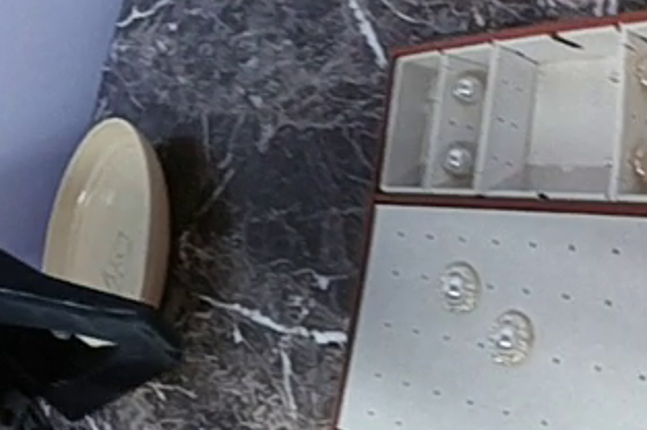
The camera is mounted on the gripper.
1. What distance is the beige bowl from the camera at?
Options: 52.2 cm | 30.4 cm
52.2 cm
